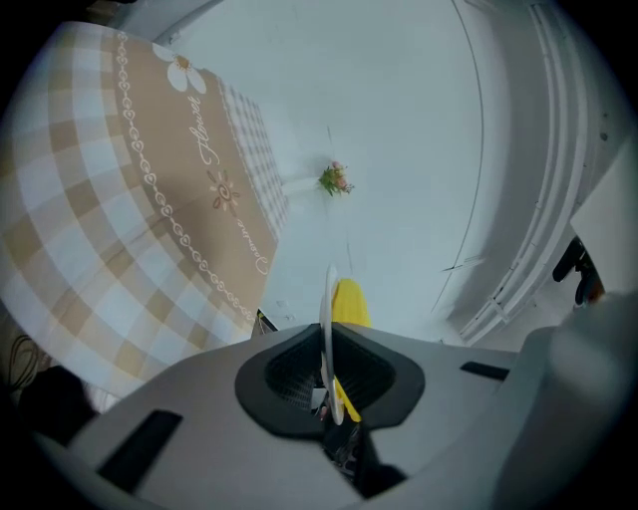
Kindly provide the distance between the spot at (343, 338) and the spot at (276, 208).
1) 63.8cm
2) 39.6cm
1)
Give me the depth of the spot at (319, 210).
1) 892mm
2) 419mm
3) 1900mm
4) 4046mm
1)
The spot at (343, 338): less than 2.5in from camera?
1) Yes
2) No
2)
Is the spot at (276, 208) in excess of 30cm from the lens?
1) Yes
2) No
1)
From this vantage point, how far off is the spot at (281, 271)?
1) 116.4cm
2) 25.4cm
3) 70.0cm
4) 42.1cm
1)
